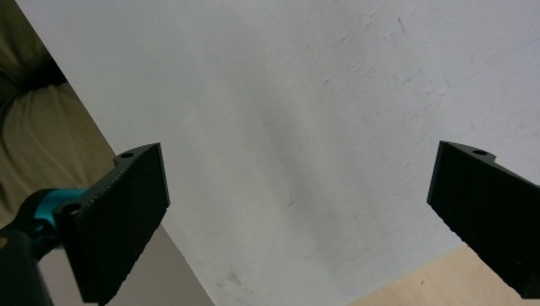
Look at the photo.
What depth does the camera see the spot at pixel <270, 143> at? Report lengths in m. Answer: around 0.212 metres
How far from the camera would you say the spot at pixel <289, 133> is? Report lengths in m. Answer: around 0.211 metres
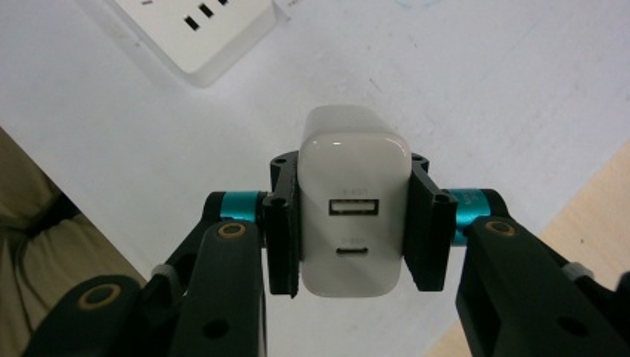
What depth does the camera see the spot at pixel <207, 60> at? Report lengths in m. Answer: around 0.231 metres
How far from the camera would you say the spot at pixel <565, 179> is? Report lengths in m. Answer: around 0.259 metres
